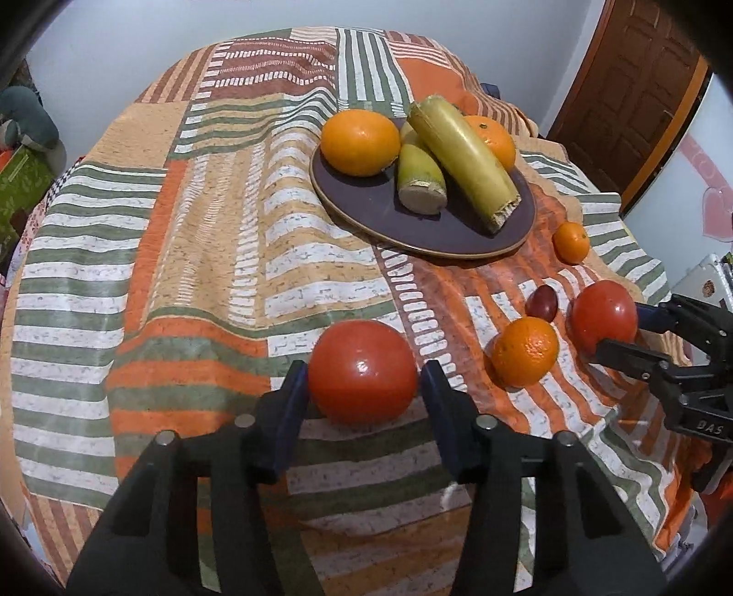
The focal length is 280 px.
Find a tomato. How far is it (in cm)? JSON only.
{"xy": [362, 370], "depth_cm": 9.9}
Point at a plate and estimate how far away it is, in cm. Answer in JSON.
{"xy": [367, 206], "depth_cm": 19.0}
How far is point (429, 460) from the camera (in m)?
0.11
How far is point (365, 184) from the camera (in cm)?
20.8
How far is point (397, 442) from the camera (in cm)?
11.4
